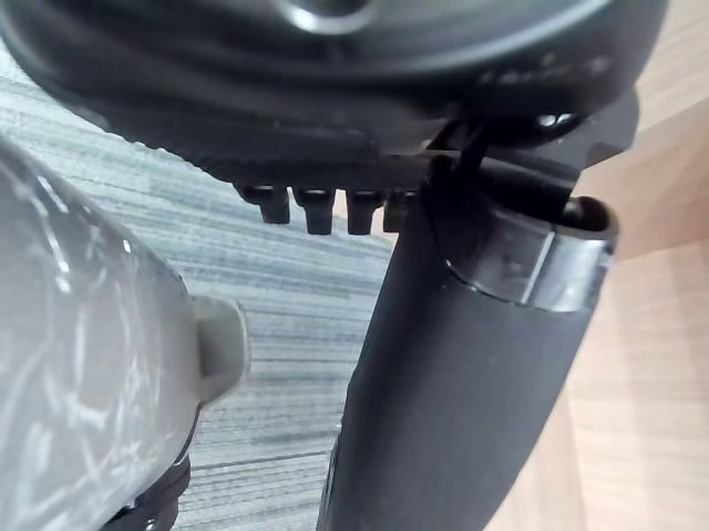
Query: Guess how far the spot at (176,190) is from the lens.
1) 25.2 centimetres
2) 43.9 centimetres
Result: 2) 43.9 centimetres
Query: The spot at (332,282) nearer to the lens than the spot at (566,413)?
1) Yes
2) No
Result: 1) Yes
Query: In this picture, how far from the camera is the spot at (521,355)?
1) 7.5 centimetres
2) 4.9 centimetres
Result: 2) 4.9 centimetres
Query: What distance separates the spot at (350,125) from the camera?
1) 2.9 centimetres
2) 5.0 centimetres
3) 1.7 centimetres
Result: 2) 5.0 centimetres
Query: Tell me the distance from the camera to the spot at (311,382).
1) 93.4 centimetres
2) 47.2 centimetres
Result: 2) 47.2 centimetres
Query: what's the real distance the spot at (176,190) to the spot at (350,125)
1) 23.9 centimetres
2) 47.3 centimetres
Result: 2) 47.3 centimetres
